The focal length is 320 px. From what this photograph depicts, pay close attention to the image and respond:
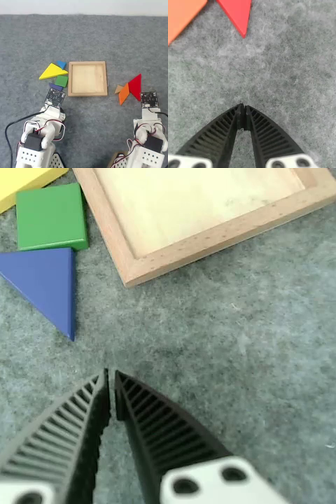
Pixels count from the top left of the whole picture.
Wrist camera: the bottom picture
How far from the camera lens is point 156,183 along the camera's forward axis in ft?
0.536

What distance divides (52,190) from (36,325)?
6.8 cm

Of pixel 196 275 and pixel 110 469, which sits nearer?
pixel 110 469

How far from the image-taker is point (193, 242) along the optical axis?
5.88 inches

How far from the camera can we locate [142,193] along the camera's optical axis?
0.162 metres

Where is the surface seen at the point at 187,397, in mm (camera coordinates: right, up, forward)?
(9, -27, 141)

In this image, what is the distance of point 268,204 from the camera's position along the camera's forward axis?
0.153 meters

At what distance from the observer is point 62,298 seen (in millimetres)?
141

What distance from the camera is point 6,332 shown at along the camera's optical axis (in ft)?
0.480

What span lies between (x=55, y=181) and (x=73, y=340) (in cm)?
8.8

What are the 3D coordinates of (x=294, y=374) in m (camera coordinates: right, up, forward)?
(0.055, -0.017, 0.143)

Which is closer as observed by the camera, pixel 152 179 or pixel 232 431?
pixel 232 431

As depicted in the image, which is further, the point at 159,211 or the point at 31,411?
the point at 159,211

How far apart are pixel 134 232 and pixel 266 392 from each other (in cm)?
9.8

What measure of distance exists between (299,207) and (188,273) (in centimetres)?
5.8

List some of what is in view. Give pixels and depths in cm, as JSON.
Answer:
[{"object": "grey mat", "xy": [257, 344], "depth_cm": 14.6}, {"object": "blue triangle", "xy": [41, 280], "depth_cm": 14.3}, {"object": "wooden tray", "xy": [229, 232], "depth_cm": 15.0}, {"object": "green square", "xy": [51, 215], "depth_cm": 15.1}]

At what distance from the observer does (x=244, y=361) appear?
14.5 centimetres

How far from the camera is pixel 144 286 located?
15.3cm
